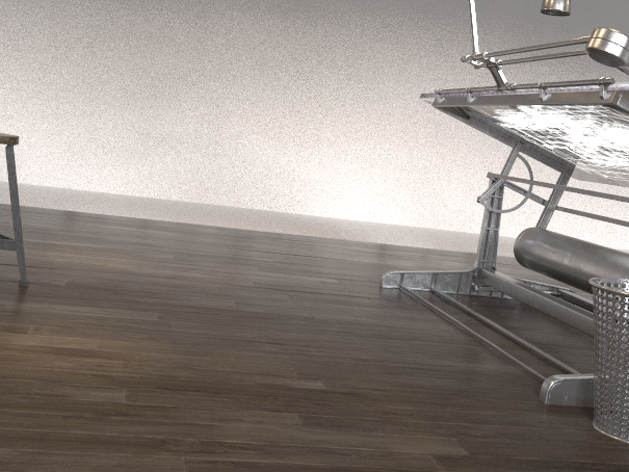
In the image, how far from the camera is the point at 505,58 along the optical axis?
768 cm

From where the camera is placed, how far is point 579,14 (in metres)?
7.75

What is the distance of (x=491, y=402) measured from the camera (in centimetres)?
250

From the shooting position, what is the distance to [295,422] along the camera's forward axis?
7.00 ft

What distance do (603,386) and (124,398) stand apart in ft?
3.89

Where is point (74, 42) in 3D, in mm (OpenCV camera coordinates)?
(-1837, -1484, 7004)

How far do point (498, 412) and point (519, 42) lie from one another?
579 cm

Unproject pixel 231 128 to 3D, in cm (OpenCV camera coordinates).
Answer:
(-66, -86, 732)

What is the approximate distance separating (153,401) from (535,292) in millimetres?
2033

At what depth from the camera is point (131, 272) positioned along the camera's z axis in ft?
12.4

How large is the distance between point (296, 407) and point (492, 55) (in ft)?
5.00

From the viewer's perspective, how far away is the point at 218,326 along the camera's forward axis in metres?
3.00

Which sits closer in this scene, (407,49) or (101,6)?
(101,6)

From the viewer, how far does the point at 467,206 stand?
7.79m

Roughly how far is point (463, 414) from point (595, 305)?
464 mm

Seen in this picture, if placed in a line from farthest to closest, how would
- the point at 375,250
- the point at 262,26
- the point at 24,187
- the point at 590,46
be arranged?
the point at 262,26
the point at 24,187
the point at 375,250
the point at 590,46

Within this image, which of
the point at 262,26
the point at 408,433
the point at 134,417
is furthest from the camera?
the point at 262,26

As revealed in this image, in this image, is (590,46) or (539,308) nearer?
(590,46)

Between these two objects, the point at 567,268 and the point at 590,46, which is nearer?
the point at 590,46

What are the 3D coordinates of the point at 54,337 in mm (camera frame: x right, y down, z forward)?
(-731, 285, 2601)

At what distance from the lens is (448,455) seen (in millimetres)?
2032

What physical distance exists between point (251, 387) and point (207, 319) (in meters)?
0.77

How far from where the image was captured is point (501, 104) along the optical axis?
3.34 metres
